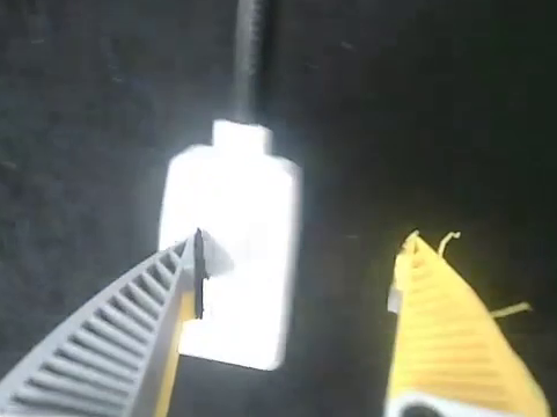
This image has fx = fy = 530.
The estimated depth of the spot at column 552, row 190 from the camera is one hundred thirty-four millimetres.
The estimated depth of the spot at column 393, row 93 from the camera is one hundred thirty millimetres.
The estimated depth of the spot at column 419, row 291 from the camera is one hundred eight millimetres.
